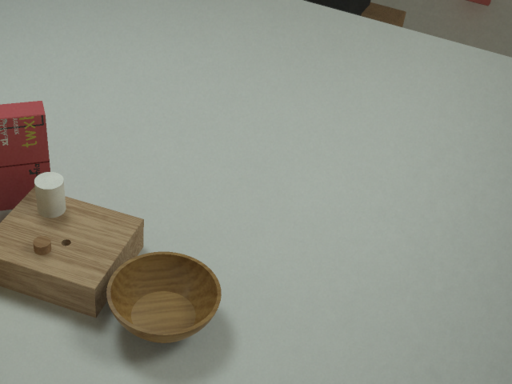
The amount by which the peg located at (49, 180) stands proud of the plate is 1.4 inches.
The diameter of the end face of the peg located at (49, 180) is 1.1 inches.
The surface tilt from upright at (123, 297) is 35 deg.
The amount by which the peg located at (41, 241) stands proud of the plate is 0.4 inches.
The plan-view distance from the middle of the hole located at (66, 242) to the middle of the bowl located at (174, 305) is 4.3 inches.
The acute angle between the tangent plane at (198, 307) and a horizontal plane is 49 deg.
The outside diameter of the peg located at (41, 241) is 0.6 inches.
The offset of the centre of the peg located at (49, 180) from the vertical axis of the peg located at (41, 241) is 2.3 inches.
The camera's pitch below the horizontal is 38 deg.
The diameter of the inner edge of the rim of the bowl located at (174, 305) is 3.7 inches.
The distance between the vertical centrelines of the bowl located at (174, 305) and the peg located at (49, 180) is 6.2 inches.
